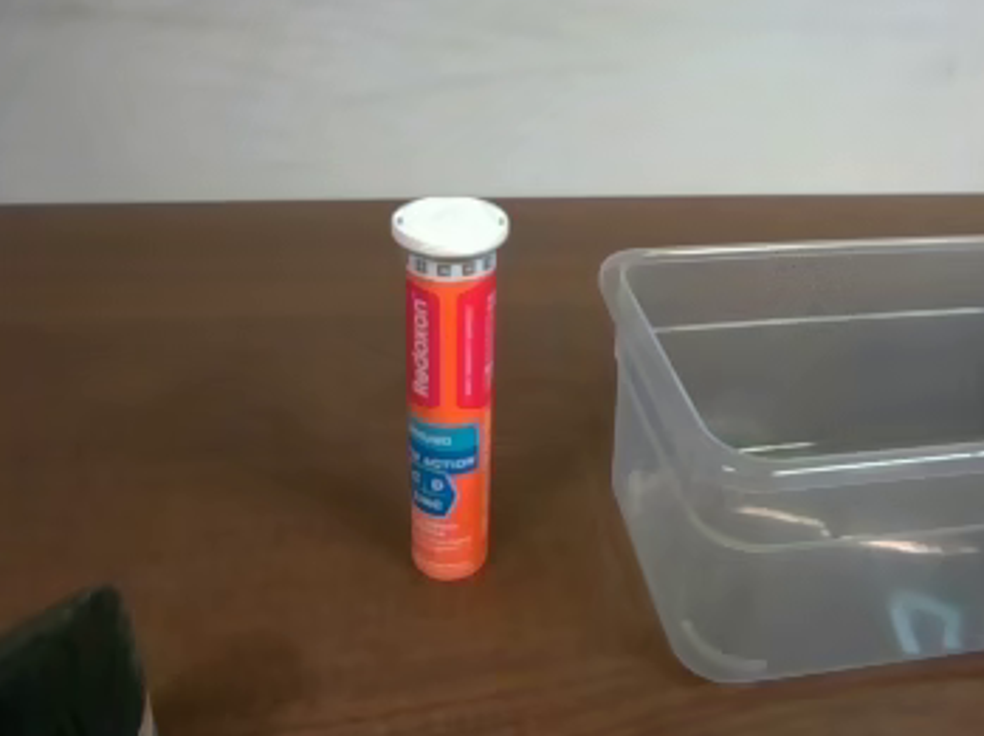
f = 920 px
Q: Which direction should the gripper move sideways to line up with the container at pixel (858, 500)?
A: right
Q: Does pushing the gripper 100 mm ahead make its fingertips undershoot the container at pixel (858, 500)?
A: yes
